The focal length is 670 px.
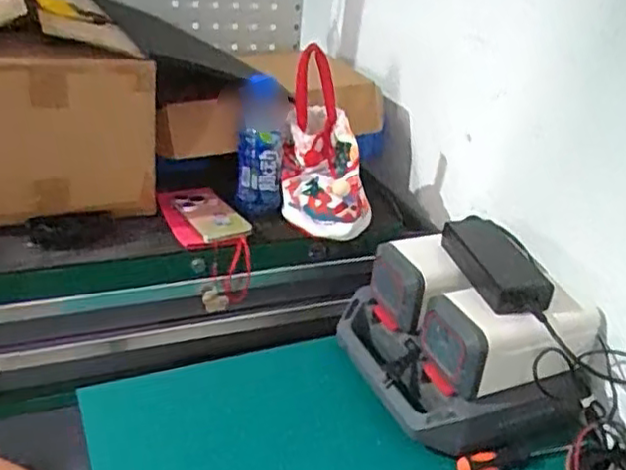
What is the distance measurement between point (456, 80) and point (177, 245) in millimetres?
482

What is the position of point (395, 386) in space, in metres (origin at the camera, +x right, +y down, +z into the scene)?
(0.104, 0.191, 0.841)

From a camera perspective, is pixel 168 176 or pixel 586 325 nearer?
pixel 586 325

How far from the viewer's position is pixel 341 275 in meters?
1.005

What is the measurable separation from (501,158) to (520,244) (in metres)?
0.128

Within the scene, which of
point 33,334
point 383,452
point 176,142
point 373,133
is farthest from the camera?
point 373,133

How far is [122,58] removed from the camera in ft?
2.784

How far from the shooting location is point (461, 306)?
0.777m

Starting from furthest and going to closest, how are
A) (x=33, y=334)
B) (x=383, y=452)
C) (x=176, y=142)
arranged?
(x=176, y=142)
(x=33, y=334)
(x=383, y=452)

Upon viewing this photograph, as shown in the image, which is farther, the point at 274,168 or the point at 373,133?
the point at 373,133

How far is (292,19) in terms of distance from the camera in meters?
1.261

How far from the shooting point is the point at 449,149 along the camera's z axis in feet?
3.513

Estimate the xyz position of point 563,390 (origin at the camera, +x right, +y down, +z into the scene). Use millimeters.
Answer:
(319, 198, 844)

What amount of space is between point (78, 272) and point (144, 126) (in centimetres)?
22.9

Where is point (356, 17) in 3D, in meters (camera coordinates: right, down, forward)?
(0.095, -0.475, 1.466)

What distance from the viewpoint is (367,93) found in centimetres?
112.0

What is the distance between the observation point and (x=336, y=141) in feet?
3.262

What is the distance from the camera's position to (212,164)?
3.458ft

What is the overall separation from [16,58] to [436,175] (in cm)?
65.2

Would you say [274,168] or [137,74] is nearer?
[137,74]

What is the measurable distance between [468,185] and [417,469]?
45.4cm

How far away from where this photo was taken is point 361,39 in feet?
4.869

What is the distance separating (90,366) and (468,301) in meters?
0.541
